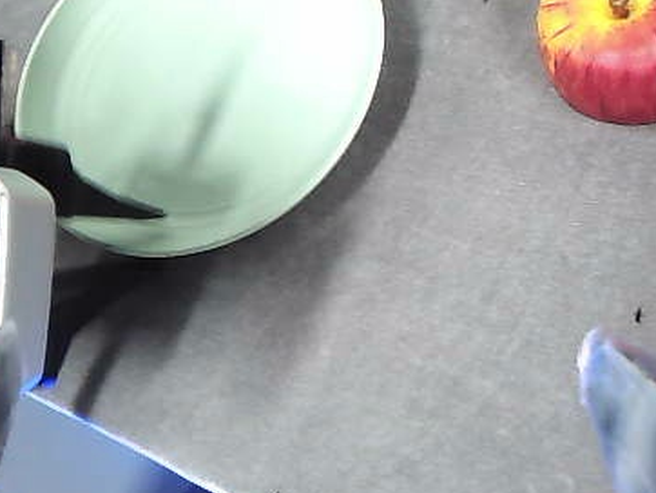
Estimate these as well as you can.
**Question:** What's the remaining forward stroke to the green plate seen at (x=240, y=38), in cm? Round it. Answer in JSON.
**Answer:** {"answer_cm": 32}

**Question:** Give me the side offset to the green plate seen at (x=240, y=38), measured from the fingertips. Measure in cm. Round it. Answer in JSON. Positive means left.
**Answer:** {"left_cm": 4}

